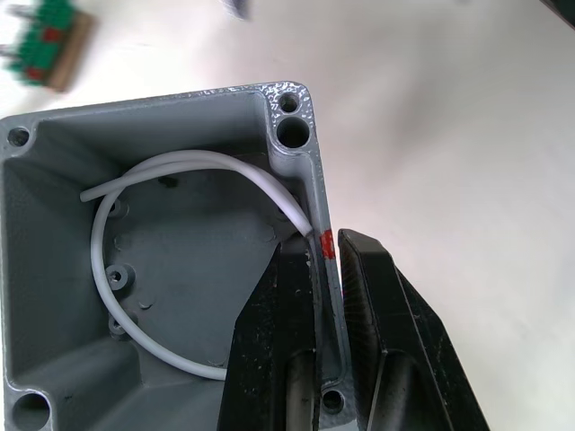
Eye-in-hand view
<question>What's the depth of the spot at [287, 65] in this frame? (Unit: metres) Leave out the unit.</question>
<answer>0.167</answer>
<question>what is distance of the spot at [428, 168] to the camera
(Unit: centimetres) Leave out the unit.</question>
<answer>15.4</answer>
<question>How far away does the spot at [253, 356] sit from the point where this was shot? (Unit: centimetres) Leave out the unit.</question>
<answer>5.9</answer>
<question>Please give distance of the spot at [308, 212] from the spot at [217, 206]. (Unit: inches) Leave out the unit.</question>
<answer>1.3</answer>
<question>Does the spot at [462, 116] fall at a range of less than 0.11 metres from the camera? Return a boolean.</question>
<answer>False</answer>
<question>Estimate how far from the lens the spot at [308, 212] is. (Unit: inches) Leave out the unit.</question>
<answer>3.7</answer>
